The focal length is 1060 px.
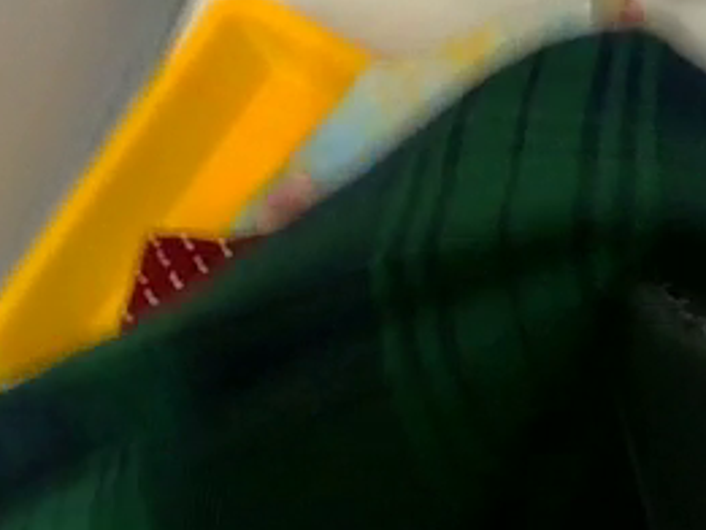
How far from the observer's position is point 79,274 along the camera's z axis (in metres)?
0.471

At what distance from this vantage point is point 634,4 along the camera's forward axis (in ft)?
1.575

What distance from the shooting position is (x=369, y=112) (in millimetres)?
433

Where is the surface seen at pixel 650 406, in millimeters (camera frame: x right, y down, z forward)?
(37, 17, 134)

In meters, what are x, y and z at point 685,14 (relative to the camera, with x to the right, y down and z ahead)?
(0.151, -0.114, 0.474)

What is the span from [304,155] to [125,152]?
0.082 meters

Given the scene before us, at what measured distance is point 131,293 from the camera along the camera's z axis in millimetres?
445

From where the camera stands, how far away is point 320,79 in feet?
1.616

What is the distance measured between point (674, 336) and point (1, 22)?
1.423ft

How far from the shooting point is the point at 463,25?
50.3cm

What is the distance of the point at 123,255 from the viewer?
481 mm

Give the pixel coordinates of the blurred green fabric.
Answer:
(528, 315)

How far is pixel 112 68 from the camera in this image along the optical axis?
1.895 feet
